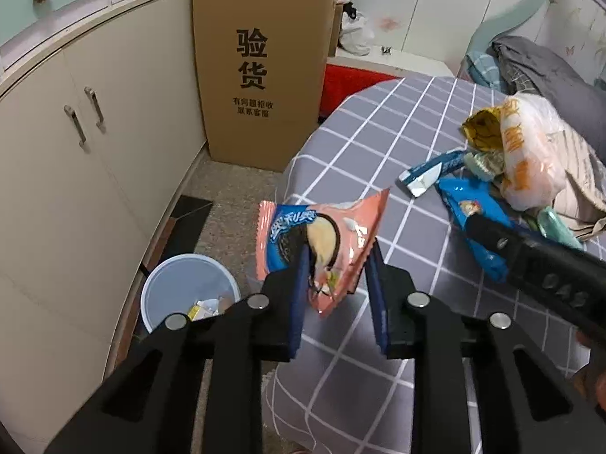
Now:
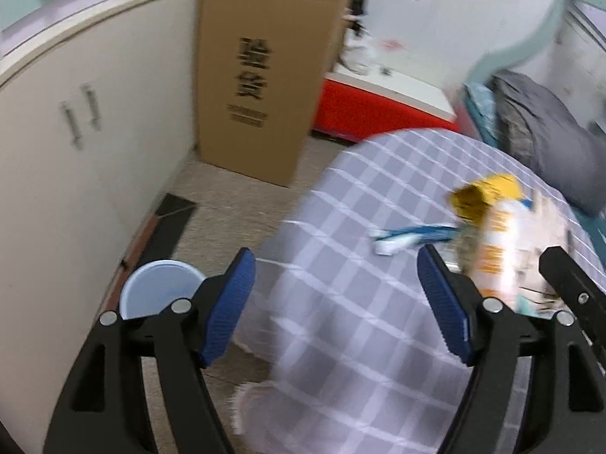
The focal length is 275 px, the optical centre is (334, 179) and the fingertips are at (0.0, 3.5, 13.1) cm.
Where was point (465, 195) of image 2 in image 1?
[478, 126]
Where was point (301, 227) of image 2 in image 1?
[311, 159]
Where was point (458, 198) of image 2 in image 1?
[470, 129]
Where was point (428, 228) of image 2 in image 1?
[448, 156]
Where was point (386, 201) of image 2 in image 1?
[400, 136]
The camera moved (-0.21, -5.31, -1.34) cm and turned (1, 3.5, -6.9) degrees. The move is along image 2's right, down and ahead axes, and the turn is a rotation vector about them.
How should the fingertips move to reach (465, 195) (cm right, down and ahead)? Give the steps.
Match in image 1: (478, 126)
Lens distortion: too large to triangulate
Depth ≈ 28.8 cm
Right of the camera ≈ 14.9 cm
Down from the camera ≈ 1.8 cm
Offset = (right, down, depth) - fingertips = (14.9, 1.8, 28.8) - (0.0, 3.5, 13.1) = (14.9, -1.7, 15.7) cm
Between the fingers? no
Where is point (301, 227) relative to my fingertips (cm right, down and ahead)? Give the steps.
Match in image 1: (311, 159)
Lens distortion: small
Corrected for the turn = (311, 159) rotated by (-1, -3.5, 6.9) degrees = (296, 160)
Shift in y = 160 - 227 = -67 px
Pixels from centre = 160 - 179 = -19 px
Depth = (focal length × move down - pixels from centre × move ahead) / shift = (275 × (-5.31) - (-19) × (-1.34)) / (-67) = (-1460.25 - 25.46) / (-67) = -1485.71 / (-67) = 22.2 cm
Right of the camera = (x - centre x) × depth / focal length = (301 - 334) × 22.2 / 275 = -2.7 cm
Down from the camera = (y - centre y) × depth / focal length = (227 - 179) × 22.2 / 275 = 3.9 cm
Offset = (right, down, depth) - fingertips = (-2.7, 3.9, 22.2) - (0.0, 3.5, 13.1) = (-2.7, 0.4, 9.1) cm
Between the fingers? no
